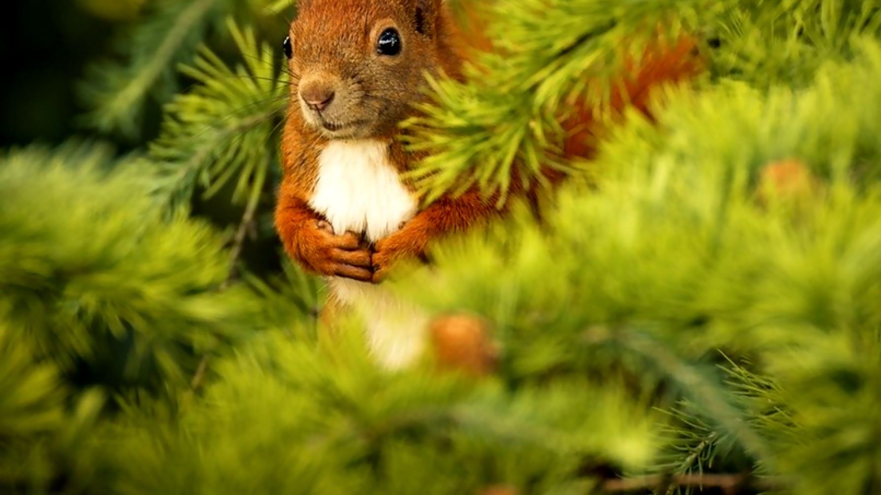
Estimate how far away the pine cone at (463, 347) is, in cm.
213.5
